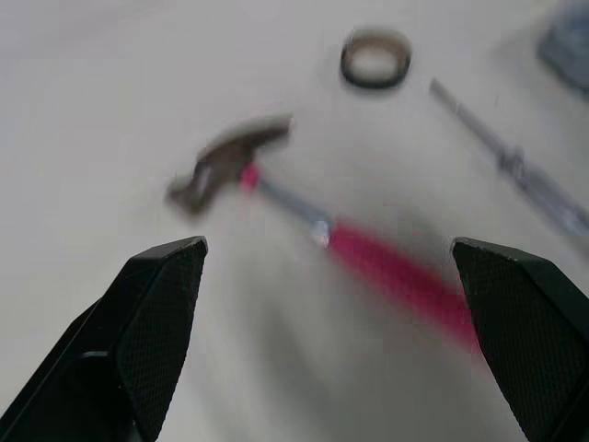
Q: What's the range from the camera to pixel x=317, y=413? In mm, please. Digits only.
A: 148
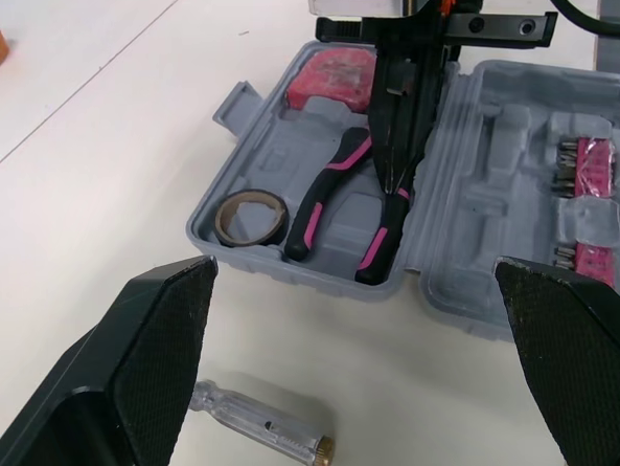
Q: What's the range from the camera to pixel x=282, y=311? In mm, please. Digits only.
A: 214
